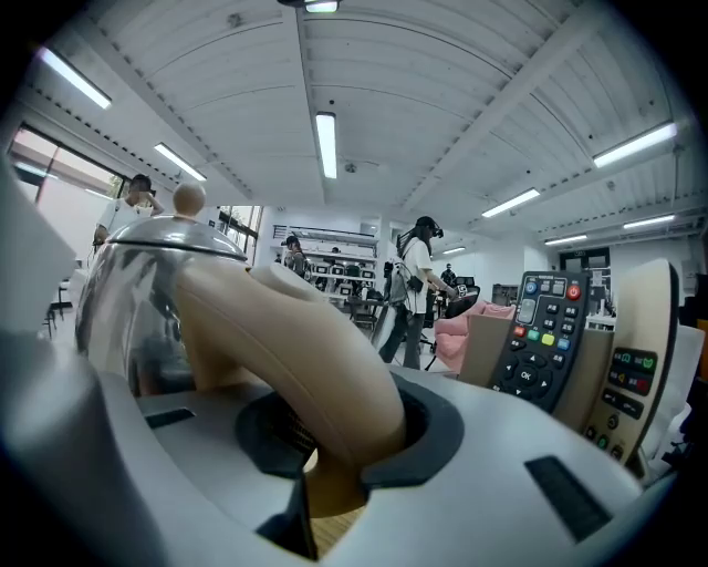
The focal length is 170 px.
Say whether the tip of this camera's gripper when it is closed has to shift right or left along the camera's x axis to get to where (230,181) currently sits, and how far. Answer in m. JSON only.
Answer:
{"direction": "left", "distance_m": 2.523}

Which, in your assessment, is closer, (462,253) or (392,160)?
(392,160)

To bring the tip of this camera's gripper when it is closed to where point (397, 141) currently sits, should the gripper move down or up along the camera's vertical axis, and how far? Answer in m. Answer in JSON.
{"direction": "up", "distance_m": 1.970}

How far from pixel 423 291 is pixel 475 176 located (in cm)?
249.6

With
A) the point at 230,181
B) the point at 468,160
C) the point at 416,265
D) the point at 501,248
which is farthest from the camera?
the point at 501,248

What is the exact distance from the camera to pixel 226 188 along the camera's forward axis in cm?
316.8

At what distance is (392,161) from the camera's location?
7.522 ft

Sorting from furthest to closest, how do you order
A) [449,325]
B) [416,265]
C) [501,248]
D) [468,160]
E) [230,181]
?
[501,248]
[230,181]
[468,160]
[449,325]
[416,265]

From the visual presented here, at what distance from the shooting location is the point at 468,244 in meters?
3.955

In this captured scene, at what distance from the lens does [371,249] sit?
376.4 centimetres

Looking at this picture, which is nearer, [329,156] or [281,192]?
[329,156]

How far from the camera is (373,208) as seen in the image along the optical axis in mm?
3821

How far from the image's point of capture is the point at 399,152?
2.068 metres

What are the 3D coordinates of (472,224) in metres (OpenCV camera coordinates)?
(3.197, -1.481, 3.699)

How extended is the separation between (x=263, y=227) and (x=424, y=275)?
5.308 m

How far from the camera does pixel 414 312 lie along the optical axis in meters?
1.245

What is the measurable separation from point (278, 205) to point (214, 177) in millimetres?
1646

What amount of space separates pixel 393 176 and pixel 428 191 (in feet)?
2.290

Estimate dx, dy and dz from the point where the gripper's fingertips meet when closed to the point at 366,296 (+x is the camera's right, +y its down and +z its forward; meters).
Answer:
(0.268, 0.214, 2.706)

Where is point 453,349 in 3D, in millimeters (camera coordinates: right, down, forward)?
(870, 590, 1241)

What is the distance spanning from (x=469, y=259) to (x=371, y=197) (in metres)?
3.208

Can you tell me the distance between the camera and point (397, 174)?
2599 millimetres

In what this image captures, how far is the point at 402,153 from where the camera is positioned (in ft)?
6.832

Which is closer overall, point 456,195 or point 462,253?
point 456,195

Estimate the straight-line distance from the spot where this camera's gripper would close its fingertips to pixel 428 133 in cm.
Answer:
264.4

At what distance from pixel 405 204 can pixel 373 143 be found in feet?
6.098

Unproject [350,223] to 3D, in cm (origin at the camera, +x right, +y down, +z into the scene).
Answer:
(-3.6, -170.1, 478.8)
